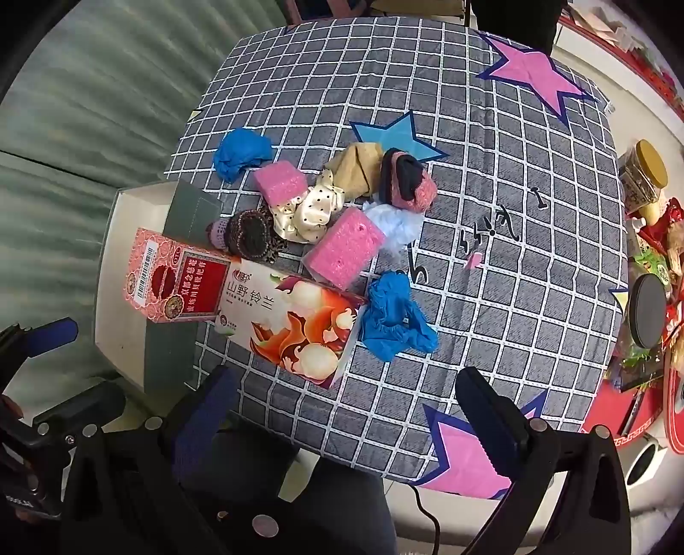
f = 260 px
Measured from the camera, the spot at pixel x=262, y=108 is 35 centimeters away.
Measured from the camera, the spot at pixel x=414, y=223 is 26 centimeters away.
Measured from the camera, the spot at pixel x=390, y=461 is 27 centimeters away.
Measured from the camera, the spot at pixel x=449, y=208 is 28 centimeters away.
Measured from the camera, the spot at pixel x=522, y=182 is 25 centimeters away.
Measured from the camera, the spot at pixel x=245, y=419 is 32 centimeters away.
